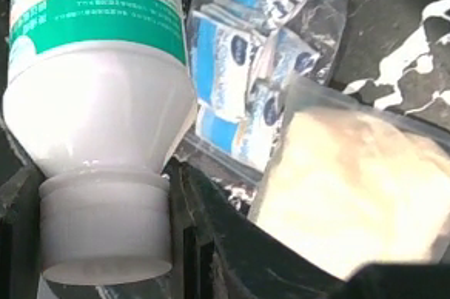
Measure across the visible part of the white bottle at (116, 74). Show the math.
Physical span ≈ 4.1 cm
Edges: (8, 74), (188, 74)
Span in pixels = 188 − 8 = 180 px
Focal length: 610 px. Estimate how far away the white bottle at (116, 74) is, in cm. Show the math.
Distance from the camera = focal length × physical span ÷ span in pixels = 610 × 4.1 ÷ 180 = 13.9 cm
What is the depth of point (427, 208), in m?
0.257
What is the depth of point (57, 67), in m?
0.129
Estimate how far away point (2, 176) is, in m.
0.466
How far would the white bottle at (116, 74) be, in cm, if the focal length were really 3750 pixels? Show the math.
Distance from the camera = focal length × physical span ÷ span in pixels = 3750 × 4.1 ÷ 180 = 85.4 cm
